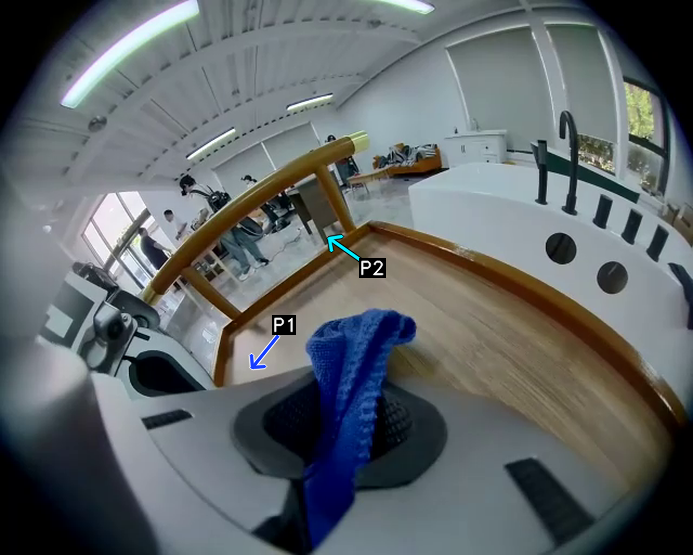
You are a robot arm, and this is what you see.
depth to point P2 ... 2.1 m
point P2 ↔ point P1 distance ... 2.0 m
